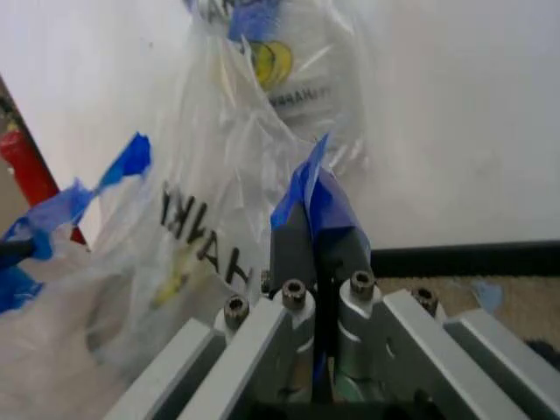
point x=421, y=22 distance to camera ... 39.1cm
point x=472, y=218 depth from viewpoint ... 45.4cm
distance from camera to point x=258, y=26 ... 44.9cm
